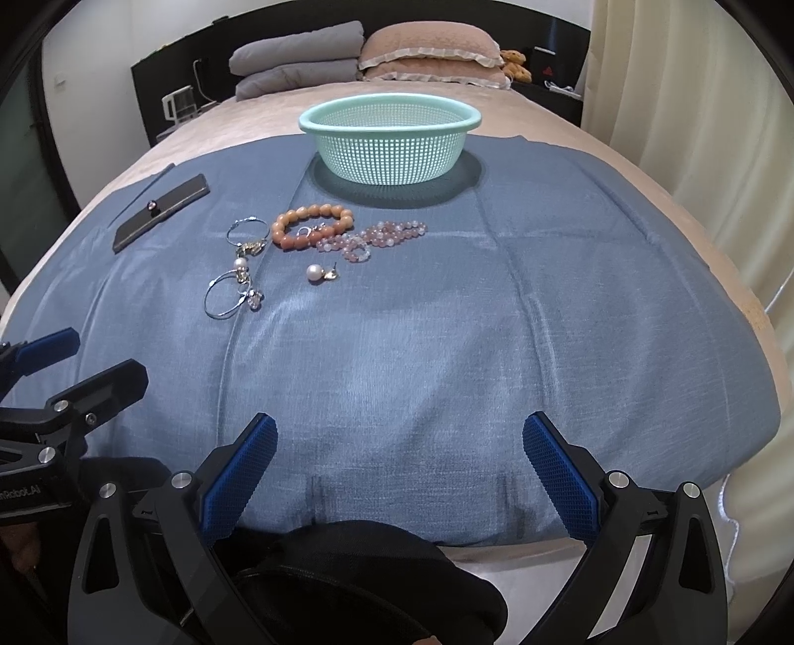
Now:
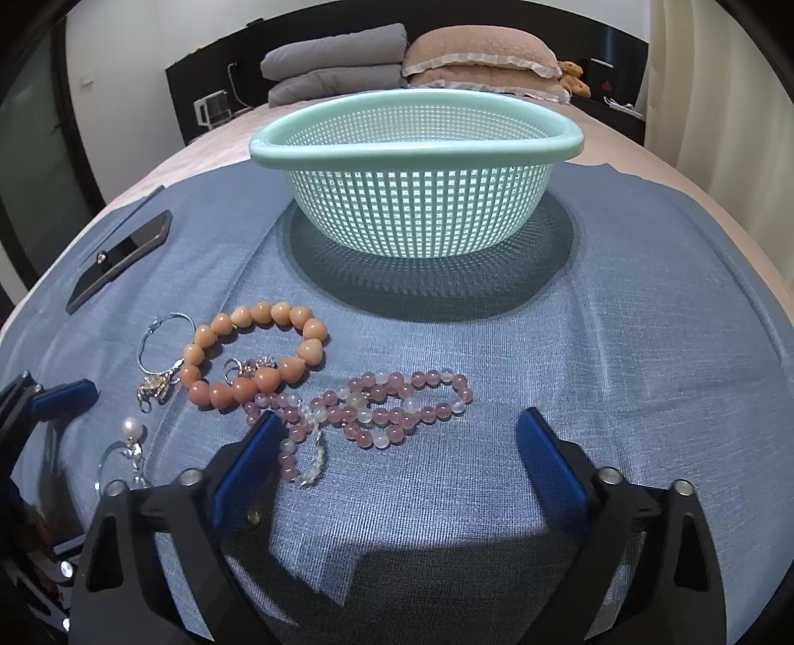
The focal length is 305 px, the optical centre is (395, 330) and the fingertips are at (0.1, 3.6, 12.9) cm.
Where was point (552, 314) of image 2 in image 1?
[466, 203]
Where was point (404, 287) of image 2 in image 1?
[389, 196]
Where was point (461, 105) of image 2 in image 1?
[413, 103]
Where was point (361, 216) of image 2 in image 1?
[360, 163]
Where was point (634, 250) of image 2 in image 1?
[524, 181]
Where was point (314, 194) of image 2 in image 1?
[334, 151]
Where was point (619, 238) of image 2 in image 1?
[513, 174]
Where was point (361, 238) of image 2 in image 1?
[363, 174]
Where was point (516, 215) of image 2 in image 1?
[445, 162]
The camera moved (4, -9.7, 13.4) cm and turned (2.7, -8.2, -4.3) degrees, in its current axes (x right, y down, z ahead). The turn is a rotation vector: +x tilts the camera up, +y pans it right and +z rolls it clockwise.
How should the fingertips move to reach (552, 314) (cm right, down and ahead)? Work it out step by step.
In image 1: (466, 203)
Lens distortion: too large to triangulate
Estimated depth ≈ 13.9 cm
Right of the camera ≈ 7.9 cm
Down from the camera ≈ -0.8 cm
From the fingertips = (right, down, depth) − fingertips = (7.9, -0.8, 13.9) − (0.1, 3.6, 12.9) = (7.8, -4.4, 1.0) cm
Would closing now pinch that exact spot? no
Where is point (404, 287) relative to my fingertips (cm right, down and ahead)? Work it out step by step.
In image 1: (389, 196)
Lens distortion: too large to triangulate
Estimated depth ≈ 15.8 cm
Right of the camera = (x − centre x) × depth / focal length = (404 − 395) × 15.8 / 305 = 0.5 cm
Down from the camera = (y − centre y) × depth / focal length = (287 − 330) × 15.8 / 305 = -2.2 cm
From the fingertips = (right, down, depth) − fingertips = (0.5, -2.2, 15.8) − (0.1, 3.6, 12.9) = (0.4, -5.8, 2.9) cm
Would closing now pinch that exact spot? no
